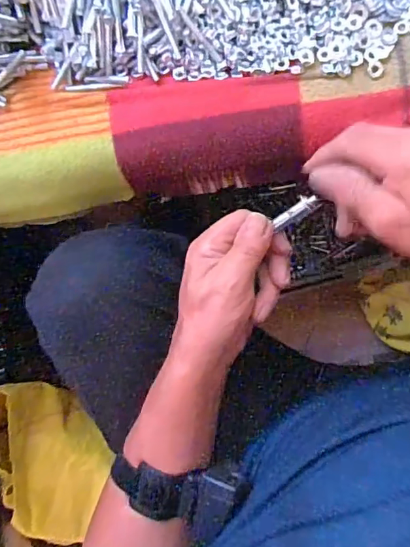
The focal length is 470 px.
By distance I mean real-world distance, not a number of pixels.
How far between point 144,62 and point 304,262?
430 mm

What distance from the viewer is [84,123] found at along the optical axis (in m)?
0.461

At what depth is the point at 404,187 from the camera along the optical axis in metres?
0.293

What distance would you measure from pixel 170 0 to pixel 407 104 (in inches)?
9.15

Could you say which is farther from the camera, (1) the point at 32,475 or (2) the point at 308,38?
(1) the point at 32,475

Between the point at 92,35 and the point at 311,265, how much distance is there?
1.569 ft

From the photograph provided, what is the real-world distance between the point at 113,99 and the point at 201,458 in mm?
327

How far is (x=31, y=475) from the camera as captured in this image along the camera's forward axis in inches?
24.08

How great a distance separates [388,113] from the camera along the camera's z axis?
40.6 centimetres

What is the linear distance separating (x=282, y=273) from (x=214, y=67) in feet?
0.678

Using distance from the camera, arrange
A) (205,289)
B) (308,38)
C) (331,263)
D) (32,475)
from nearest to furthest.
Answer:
(205,289) < (308,38) < (32,475) < (331,263)

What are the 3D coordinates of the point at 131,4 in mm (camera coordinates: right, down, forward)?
(-66, -240, 414)

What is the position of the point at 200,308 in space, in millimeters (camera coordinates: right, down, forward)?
(-3, 26, 363)

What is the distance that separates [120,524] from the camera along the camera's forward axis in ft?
1.270

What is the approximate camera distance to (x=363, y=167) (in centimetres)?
31.2

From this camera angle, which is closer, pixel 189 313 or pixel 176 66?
pixel 189 313

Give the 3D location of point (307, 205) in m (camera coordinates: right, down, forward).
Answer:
(0.078, -0.052, 0.353)

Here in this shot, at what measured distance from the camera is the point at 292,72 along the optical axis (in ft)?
1.367

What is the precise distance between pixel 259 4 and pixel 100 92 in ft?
0.558

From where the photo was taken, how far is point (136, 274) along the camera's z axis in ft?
1.810

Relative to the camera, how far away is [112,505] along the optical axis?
1.297ft

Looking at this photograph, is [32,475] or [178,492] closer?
[178,492]

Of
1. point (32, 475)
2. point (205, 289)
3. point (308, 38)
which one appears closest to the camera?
point (205, 289)
